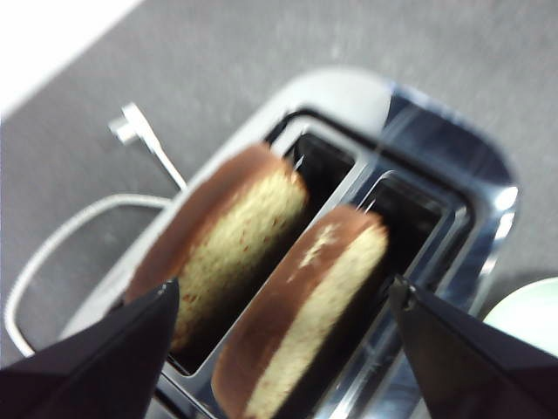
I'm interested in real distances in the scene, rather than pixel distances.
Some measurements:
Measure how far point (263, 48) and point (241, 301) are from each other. ~38.8 cm
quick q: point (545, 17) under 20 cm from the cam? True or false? false
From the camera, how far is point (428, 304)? ~10.8 cm
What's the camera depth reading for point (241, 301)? ~22.1 cm
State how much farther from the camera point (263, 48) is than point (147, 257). ~33.0 cm
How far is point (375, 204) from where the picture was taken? ~22.5 cm
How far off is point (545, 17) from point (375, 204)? ~43.7 cm
